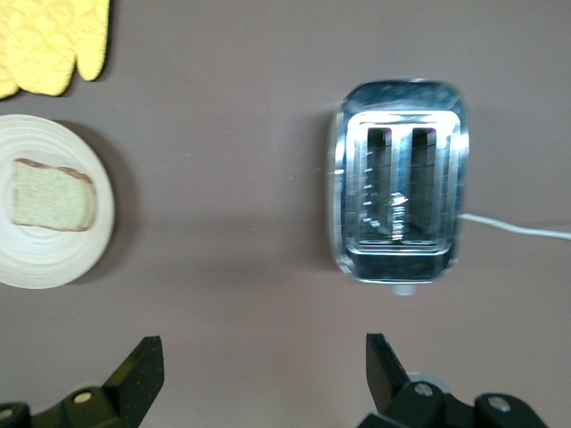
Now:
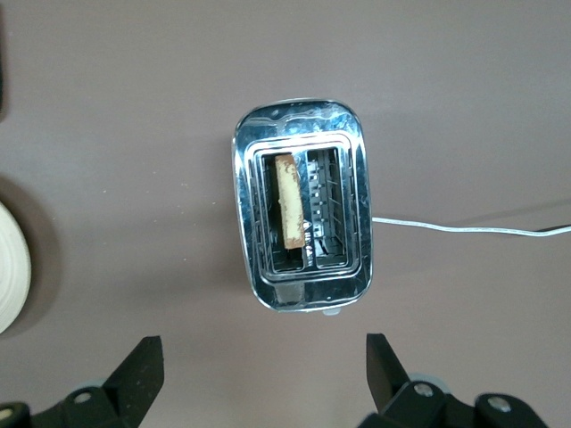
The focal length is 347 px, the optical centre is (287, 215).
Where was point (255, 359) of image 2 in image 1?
[308, 335]
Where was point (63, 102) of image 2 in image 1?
[162, 67]
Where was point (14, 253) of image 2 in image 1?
[100, 203]
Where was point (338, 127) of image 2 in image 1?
[445, 107]
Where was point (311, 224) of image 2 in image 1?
[406, 199]
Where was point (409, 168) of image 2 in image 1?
[485, 165]
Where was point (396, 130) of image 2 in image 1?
[478, 126]
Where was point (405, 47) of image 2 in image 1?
[498, 44]
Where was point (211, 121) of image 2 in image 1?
[297, 98]
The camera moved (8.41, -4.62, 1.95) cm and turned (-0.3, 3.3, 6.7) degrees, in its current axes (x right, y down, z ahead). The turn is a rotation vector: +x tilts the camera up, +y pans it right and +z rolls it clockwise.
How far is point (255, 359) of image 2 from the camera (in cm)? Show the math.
Match in image 1: (308, 335)
Lens distortion: small
Corrected for the turn = (308, 335) rotated by (0.3, -3.3, -6.7) degrees = (302, 331)
Parallax in x = 302 - 255 = 47 px
Pixels from centre = 302 - 287 = 15 px
Depth = (focal length * move right - pixels from centre * move ahead) / parallax = (347 * 8.41 - 15 * 1.95) / 47 = (2918.27 - 29.25) / 47 = 2889.02 / 47 = 61.5 cm
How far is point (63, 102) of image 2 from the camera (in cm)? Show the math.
Match in image 1: (162, 67)
Lens distortion: small
Corrected for the turn = (162, 67) rotated by (0.3, -3.3, -6.7) degrees = (122, 78)
Parallax in x = 122 - 63 = 59 px
Pixels from centre = 122 - 287 = -165 px
Depth = (focal length * move right - pixels from centre * move ahead) / parallax = (347 * 8.41 - (-165) * 1.95) / 59 = (2918.27 - (-321.75)) / 59 = 3240.02 / 59 = 54.9 cm
